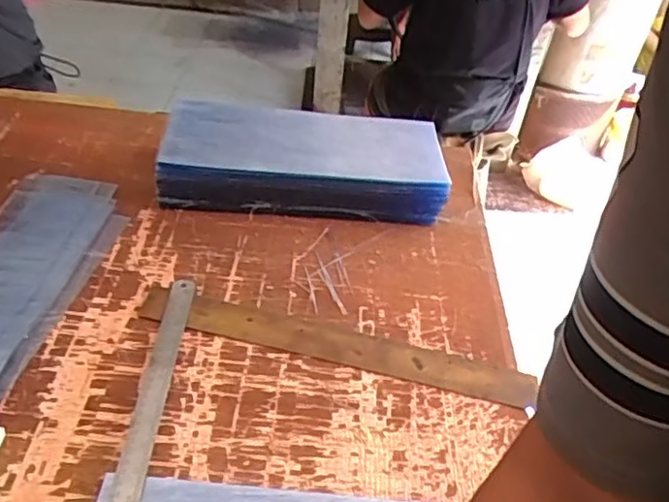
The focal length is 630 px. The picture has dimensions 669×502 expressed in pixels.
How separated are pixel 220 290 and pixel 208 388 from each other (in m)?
0.138

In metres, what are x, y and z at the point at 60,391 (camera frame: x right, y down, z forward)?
(-0.265, 0.136, 0.607)

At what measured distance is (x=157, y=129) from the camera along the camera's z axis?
38.42 inches

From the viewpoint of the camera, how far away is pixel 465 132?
157.6 centimetres

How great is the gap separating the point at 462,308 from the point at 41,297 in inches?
18.88

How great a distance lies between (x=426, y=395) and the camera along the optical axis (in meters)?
0.653

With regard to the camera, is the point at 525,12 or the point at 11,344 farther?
the point at 525,12

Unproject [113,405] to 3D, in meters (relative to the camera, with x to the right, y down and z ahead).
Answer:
(-0.212, 0.148, 0.602)

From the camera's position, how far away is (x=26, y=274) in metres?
0.714

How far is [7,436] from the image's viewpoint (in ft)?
1.852

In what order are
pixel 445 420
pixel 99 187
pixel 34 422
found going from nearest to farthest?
pixel 34 422 < pixel 445 420 < pixel 99 187

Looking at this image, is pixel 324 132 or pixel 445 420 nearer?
pixel 445 420

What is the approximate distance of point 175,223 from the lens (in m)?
0.818

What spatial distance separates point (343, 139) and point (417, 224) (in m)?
0.155

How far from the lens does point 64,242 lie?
30.19 inches

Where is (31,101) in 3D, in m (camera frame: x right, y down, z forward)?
(-0.503, -0.249, 1.041)

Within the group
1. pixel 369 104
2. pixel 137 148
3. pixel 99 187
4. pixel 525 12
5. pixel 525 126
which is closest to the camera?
pixel 99 187

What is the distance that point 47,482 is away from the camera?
21.17 inches

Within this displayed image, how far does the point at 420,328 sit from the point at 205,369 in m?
0.247

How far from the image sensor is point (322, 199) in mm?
821

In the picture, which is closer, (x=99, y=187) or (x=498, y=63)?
(x=99, y=187)

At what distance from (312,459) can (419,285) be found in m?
0.272

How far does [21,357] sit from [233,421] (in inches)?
8.90
